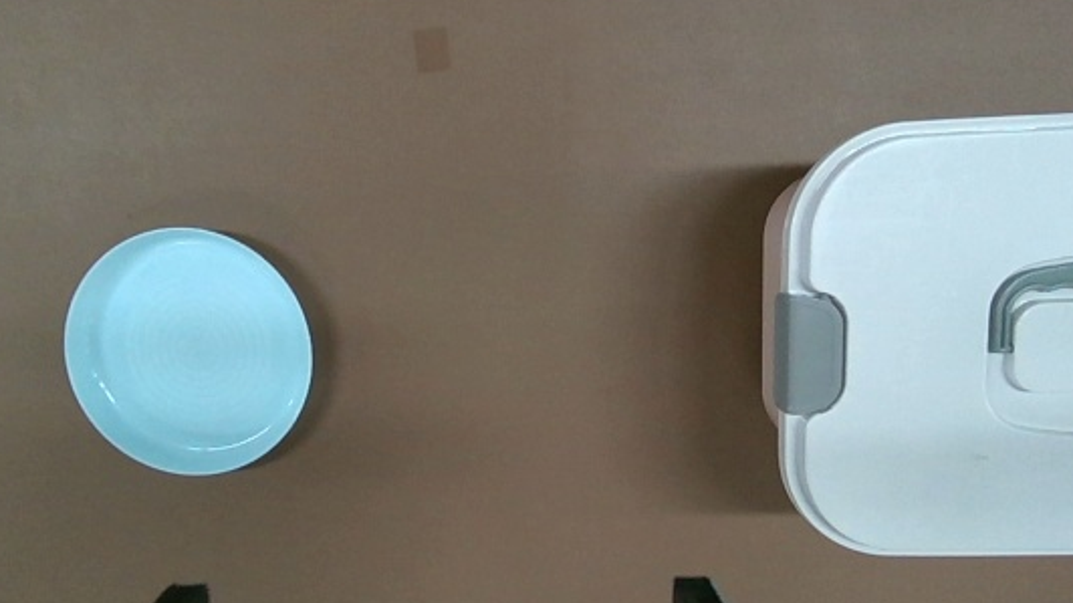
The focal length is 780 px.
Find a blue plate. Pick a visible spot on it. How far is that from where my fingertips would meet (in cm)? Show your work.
Where the fingertips would meet: pixel (447, 596), depth ≈ 16.4 cm
Blue plate: pixel (188, 333), depth ≈ 58.4 cm
Forward = object depth − fingertip depth = 58.4 − 16.4 = 42.0 cm
Right of the fingertips ≈ -22.0 cm
Down from the fingertips ≈ -3.8 cm
Total distance = √(forward² + right² + down²) = √(42.0² + (-22.0)² + (-3.8)²) = 47.6 cm
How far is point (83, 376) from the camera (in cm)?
58.5
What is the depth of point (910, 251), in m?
0.398
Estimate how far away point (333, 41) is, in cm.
55.0
